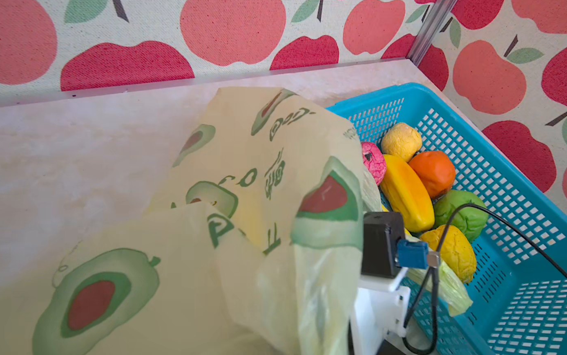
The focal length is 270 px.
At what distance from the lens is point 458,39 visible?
63.7 cm

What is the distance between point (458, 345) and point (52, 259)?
16.24 inches

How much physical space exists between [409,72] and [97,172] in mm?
682

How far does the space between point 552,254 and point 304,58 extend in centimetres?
54.3

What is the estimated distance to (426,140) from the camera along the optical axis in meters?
0.45

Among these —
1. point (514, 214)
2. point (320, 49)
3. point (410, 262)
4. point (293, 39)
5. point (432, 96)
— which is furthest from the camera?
point (320, 49)

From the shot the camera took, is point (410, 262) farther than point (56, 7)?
No

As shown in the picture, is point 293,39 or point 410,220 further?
point 293,39

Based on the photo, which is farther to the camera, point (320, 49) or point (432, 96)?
point (320, 49)

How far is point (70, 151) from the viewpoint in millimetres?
376

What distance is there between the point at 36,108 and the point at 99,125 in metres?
0.08

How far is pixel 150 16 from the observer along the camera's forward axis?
1.378 feet

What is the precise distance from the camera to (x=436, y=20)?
65.7 cm

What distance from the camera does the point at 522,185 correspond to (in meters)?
0.35

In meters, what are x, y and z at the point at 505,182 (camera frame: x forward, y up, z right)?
(0.373, -0.008, 0.335)

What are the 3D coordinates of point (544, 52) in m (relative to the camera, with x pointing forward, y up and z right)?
(0.489, 0.243, 0.545)

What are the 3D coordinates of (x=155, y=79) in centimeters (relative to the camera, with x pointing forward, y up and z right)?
(49.5, 15.8, -21.5)

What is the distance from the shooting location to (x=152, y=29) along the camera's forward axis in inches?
17.09

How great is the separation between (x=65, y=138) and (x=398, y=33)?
71.2 cm

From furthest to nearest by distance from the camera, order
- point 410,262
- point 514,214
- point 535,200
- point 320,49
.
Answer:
point 320,49
point 514,214
point 535,200
point 410,262

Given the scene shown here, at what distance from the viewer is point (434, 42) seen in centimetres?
70.1

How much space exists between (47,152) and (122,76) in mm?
159

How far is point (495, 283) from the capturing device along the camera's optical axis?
0.38m
